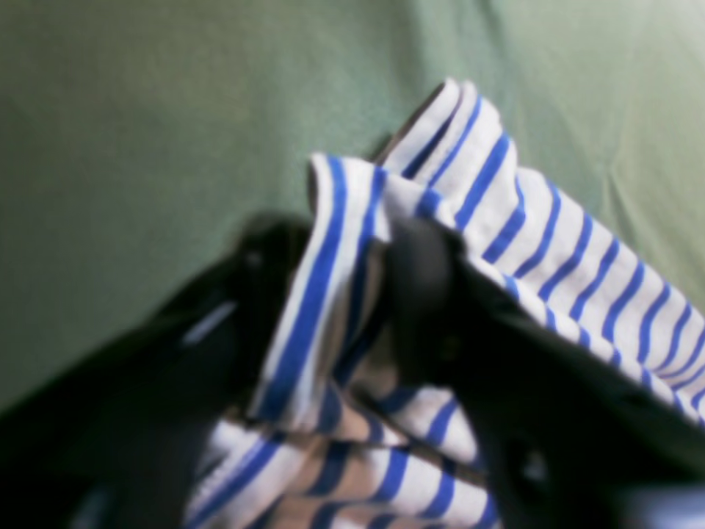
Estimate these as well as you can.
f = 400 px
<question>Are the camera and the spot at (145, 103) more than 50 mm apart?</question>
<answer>Yes</answer>
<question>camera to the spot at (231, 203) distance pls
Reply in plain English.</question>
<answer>The camera is 131 mm from the spot at (231, 203).</answer>
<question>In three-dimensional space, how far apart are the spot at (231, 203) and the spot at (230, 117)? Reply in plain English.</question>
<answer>Best guess: 31 mm.</answer>
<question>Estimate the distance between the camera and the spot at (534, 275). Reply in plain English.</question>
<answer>I'd say 154 mm.</answer>
